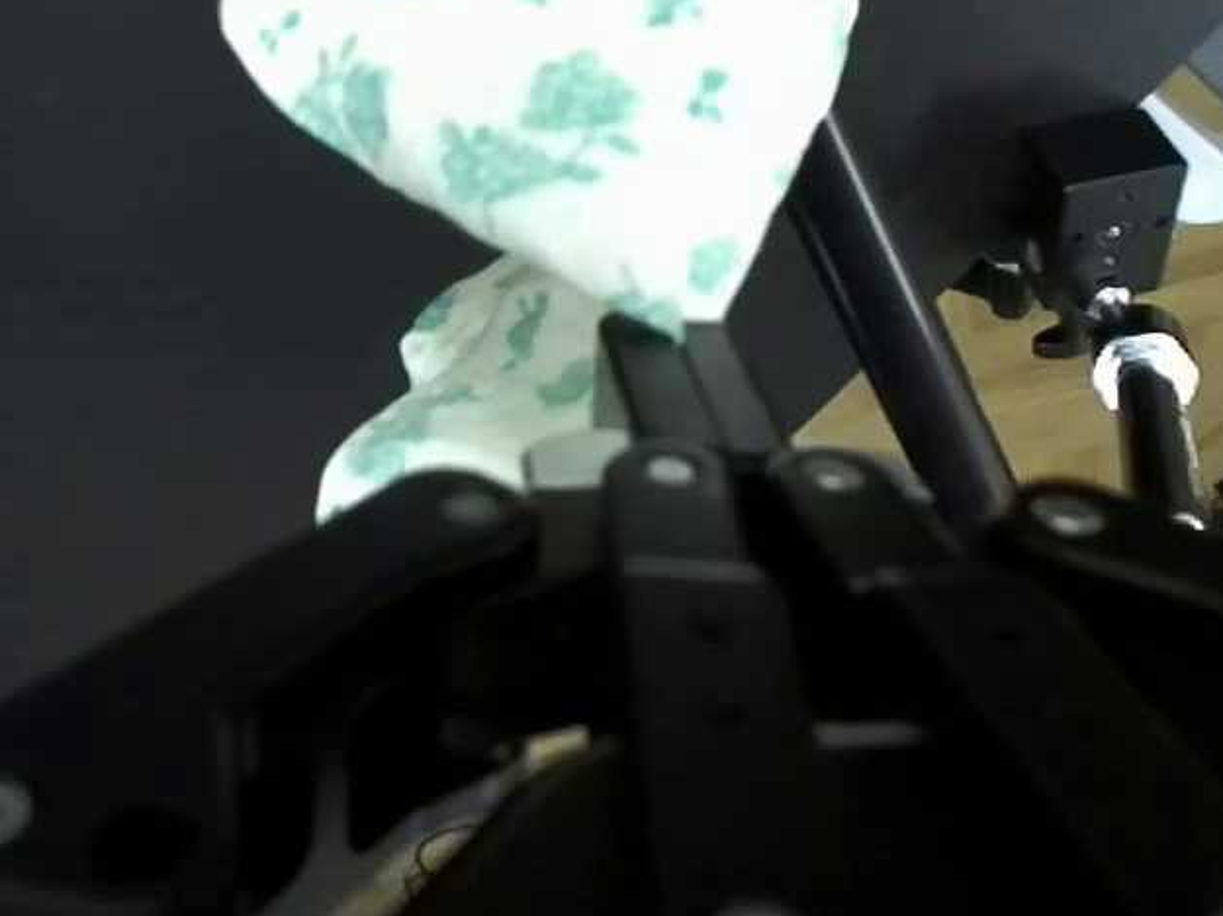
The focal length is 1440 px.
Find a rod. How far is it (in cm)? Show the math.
Pixel: (906, 327)
Opposite edges: (852, 349), (936, 307)
Size in pixels = sqrt((936 - 852)^2 + (349 - 307)^2) = 94 px
True size: about 2.0 cm
Depth = focal length * true size / size in pixels = 1440 * 2.0 / 94 = 30.6 cm
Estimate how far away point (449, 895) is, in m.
0.083
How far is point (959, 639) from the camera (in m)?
0.097
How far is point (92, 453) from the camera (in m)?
0.602
